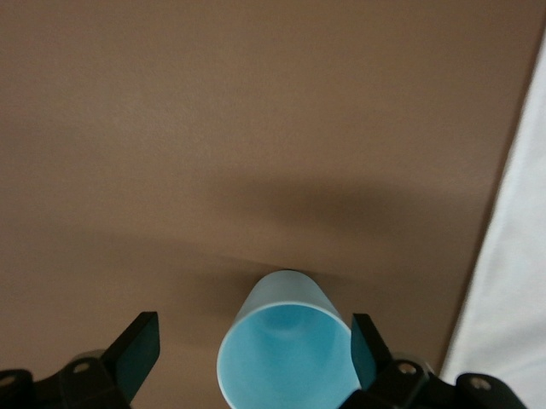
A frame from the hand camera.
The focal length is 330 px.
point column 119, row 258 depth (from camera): 25 cm
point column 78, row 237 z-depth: 25 cm
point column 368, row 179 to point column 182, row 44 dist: 16 cm
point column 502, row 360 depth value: 26 cm
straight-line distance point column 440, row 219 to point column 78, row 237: 27 cm
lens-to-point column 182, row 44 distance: 23 cm
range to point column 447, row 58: 23 cm
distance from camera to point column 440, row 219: 25 cm
